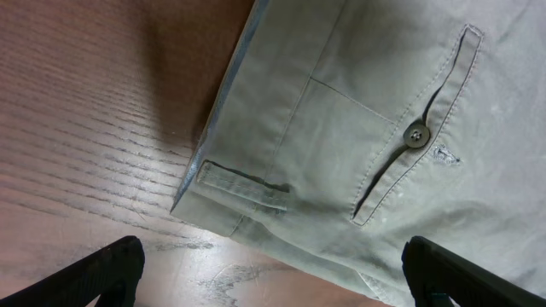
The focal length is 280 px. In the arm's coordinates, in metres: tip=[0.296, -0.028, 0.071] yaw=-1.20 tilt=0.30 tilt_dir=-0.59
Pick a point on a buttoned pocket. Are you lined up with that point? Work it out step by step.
Buttoned pocket: pixel (416, 136)
Spot straight below the gripper: (250, 193)
Gap right in the image ~ 0.107 m
Gap up in the image ~ 0.023 m
Image right, in the arm's axes = (cos(yaw), sin(yaw)) = (cos(-1.20), sin(-1.20)) = (0.362, -0.932)
Image up, in the arm's axes = (-sin(yaw), cos(yaw)) = (0.932, 0.362)
Move = gap right * image right + gap up * image up = 0.107 * (0.362, -0.932) + 0.023 * (0.932, 0.362) = (0.060, -0.091) m
Target = tip + move = (0.296, -0.028) + (0.060, -0.091) = (0.356, -0.119) m
Distance to move = sqrt(0.060**2 + (-0.091)**2) = 0.109 m
Lined up (within 0.02 m)? 0.109 >= 0.02, so no
